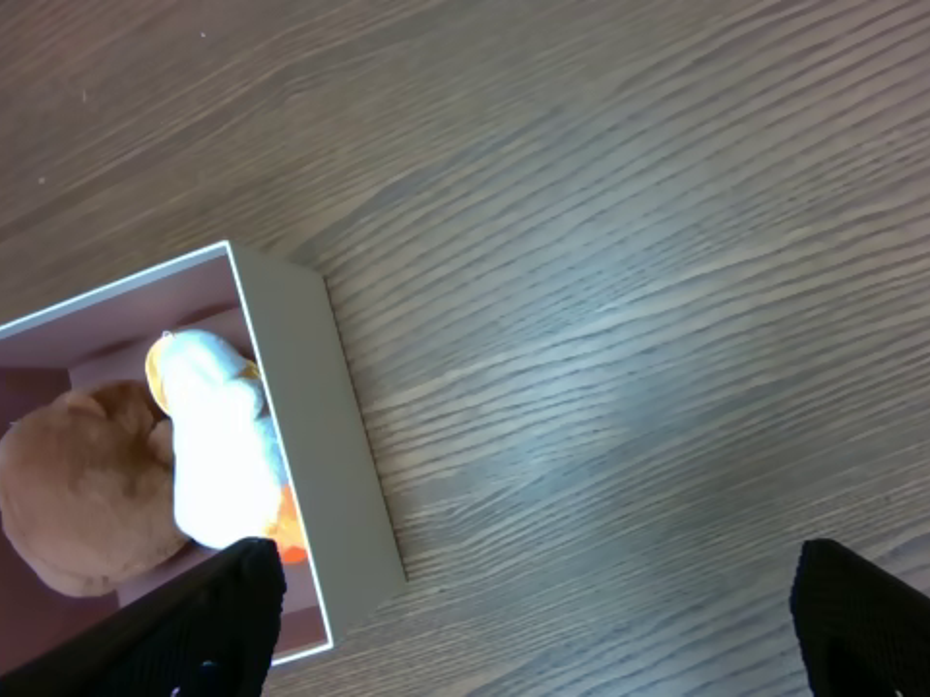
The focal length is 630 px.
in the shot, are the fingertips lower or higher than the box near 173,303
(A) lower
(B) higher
A
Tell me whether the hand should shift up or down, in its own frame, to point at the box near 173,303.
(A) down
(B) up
A
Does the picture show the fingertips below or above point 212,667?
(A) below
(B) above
B
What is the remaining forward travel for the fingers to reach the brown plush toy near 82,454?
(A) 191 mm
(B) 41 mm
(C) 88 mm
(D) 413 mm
A
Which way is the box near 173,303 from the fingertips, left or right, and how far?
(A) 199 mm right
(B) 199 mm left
B
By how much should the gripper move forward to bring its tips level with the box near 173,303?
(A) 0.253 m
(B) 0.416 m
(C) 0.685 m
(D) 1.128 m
A
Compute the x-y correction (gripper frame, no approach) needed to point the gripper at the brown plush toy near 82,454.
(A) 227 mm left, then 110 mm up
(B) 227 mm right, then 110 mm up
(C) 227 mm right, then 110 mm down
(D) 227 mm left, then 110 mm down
D
